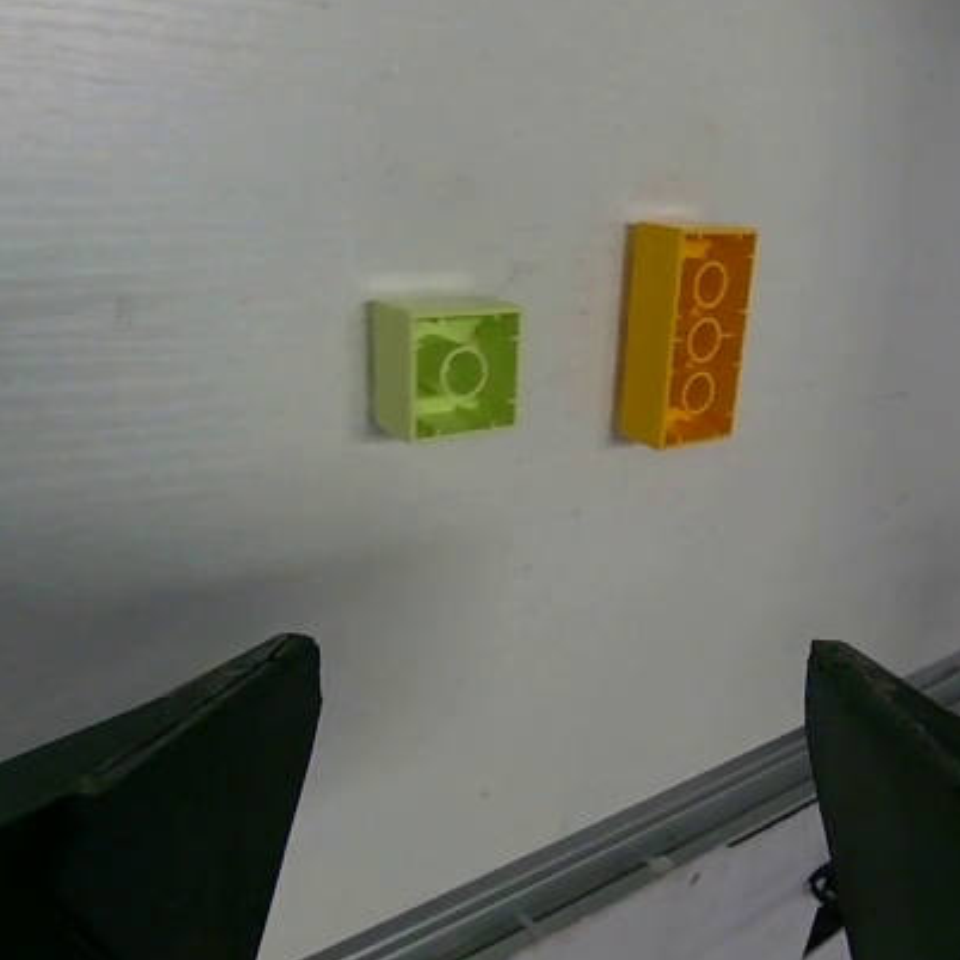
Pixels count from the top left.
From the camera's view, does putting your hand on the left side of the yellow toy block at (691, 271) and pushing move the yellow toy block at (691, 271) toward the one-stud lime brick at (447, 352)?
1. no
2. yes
1.
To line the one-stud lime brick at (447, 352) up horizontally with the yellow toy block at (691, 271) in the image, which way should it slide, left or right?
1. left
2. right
2.
